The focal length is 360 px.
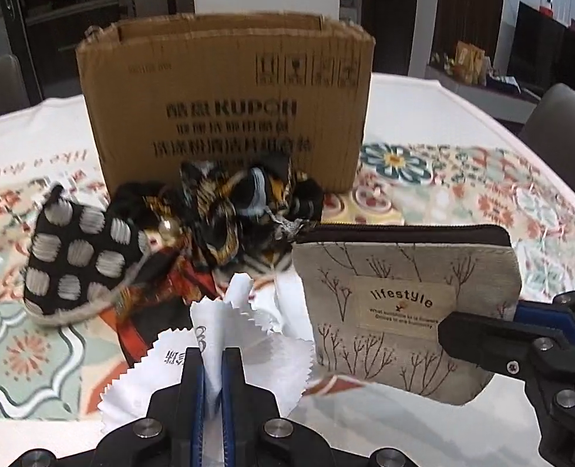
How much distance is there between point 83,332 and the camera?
21.0 centimetres

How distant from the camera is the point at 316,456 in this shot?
0.219 ft

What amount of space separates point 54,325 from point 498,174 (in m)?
0.531

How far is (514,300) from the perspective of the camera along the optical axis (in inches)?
4.43

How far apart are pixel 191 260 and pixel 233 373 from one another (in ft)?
0.509

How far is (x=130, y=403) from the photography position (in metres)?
0.115

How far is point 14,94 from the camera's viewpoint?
53.6 centimetres

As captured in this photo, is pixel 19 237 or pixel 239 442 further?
pixel 19 237

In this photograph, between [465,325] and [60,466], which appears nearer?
[60,466]

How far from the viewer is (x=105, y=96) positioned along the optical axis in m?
0.241

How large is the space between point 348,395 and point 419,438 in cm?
5.4

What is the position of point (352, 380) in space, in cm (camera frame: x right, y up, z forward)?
(4.3, -8.8, 20.8)

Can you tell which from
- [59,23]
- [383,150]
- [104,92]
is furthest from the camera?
[59,23]

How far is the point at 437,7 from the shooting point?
6.830 ft

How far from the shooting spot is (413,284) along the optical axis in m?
0.134

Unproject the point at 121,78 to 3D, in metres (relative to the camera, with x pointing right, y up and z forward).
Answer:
(-0.119, 0.121, 0.235)

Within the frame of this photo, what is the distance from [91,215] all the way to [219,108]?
0.128 m

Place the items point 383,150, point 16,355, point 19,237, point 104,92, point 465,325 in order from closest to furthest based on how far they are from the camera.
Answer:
1. point 465,325
2. point 16,355
3. point 104,92
4. point 19,237
5. point 383,150

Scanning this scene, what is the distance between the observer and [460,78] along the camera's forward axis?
214.7cm

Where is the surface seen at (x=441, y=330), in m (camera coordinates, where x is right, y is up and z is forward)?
(0.063, -0.036, 0.131)

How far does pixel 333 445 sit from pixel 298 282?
0.119m

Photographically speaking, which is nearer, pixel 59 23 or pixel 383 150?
pixel 383 150

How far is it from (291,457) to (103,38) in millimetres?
355
